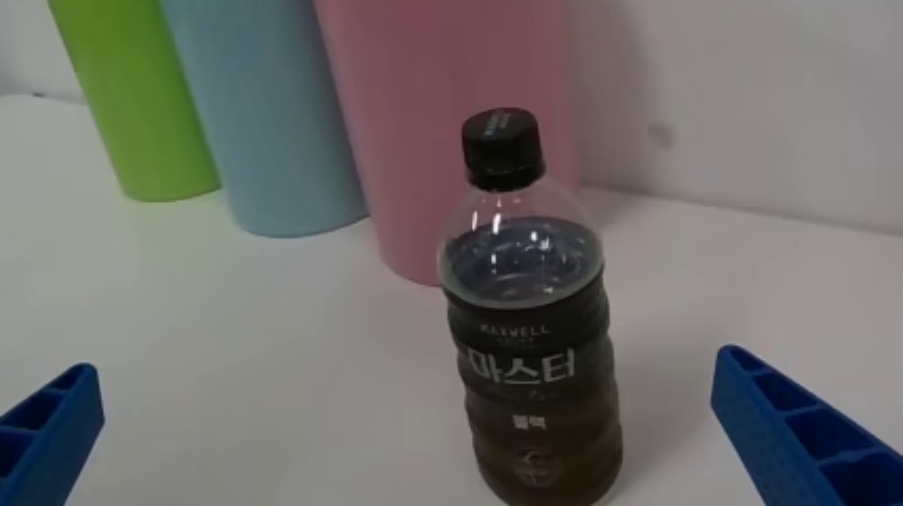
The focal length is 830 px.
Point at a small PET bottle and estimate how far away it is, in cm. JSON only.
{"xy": [526, 348], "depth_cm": 32.7}
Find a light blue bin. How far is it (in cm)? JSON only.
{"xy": [269, 64], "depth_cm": 57.9}
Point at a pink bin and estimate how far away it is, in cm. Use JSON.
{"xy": [452, 79], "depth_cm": 47.6}
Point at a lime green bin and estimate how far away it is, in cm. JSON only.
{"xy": [125, 51], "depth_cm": 68.0}
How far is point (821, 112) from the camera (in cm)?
50.8
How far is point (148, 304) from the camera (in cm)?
59.5
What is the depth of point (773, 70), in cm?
51.4
